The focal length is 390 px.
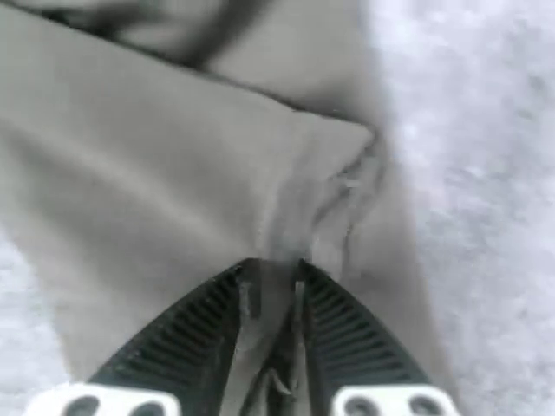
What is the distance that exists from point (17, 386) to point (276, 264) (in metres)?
0.105

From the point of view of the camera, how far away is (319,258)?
4.94 inches

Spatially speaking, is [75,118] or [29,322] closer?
[75,118]

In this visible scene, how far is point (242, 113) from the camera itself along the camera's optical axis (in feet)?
0.361

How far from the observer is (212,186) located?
117mm

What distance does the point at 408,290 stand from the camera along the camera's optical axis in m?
0.137

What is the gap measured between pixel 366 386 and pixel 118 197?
0.284ft

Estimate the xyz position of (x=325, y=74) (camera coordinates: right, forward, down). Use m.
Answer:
(0.011, 0.108, -0.037)

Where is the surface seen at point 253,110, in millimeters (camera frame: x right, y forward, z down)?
(-9, 110, -28)

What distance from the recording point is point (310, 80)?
10.9cm

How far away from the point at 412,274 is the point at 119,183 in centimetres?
10.0

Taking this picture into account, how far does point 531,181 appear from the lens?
126 mm

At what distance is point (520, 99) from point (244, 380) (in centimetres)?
12.7

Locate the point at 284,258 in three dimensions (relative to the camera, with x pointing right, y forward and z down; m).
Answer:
(0.000, 0.124, 0.016)

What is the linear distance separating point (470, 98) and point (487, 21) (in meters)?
0.021

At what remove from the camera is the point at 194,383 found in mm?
82

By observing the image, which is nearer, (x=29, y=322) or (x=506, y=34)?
(x=506, y=34)

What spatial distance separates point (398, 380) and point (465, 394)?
0.098 m

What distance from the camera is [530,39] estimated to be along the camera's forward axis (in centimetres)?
11.0

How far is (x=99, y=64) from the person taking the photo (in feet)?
0.347

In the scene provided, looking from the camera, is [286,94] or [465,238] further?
[465,238]
